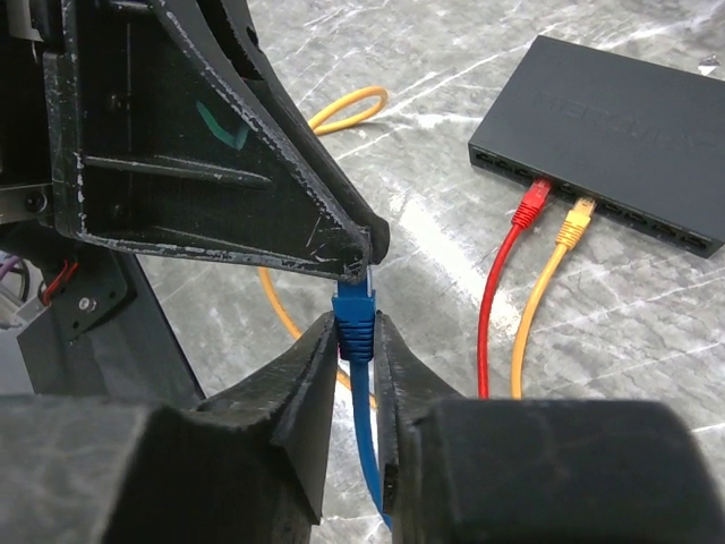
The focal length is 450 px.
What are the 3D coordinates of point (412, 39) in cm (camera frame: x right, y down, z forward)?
(3.6, -19.7, 37.9)

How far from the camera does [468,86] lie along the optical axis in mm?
347

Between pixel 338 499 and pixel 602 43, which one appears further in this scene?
pixel 602 43

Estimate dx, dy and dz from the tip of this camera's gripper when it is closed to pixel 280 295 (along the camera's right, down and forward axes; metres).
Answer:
(-0.063, 0.001, 0.186)

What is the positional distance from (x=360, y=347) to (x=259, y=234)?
47 millimetres

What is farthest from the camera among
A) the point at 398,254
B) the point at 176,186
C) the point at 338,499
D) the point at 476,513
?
the point at 398,254

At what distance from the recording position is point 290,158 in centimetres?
12.0

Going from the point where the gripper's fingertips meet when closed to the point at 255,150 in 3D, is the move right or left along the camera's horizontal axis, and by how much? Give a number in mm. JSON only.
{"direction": "left", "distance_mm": 27}

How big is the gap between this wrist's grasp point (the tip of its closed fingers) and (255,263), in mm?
40

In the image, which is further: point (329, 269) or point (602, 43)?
point (602, 43)

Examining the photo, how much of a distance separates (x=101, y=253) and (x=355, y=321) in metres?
0.342

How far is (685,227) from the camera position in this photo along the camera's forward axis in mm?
245

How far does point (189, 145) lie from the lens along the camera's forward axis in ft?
0.413

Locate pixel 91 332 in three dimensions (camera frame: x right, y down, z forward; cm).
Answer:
(-23.4, 5.3, 36.9)

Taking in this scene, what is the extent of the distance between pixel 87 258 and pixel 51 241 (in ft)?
0.099

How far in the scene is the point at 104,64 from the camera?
0.115 meters

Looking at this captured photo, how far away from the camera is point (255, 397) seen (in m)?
0.080

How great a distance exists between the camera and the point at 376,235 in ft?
0.462

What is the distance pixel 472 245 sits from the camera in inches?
11.95

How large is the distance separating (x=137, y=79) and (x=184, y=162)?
0.082ft

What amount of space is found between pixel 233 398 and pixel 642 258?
0.271 m

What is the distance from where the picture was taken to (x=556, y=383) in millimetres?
261

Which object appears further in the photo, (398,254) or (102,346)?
(102,346)

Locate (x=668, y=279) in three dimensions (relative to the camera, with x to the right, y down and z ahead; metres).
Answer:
(0.177, 0.006, 0.262)

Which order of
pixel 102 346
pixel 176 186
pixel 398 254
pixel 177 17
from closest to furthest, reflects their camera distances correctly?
pixel 177 17 → pixel 176 186 → pixel 398 254 → pixel 102 346

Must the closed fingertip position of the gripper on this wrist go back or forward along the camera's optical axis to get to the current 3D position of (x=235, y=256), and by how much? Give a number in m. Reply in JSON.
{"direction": "back", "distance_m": 0.019}

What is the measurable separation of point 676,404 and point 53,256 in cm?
46.8
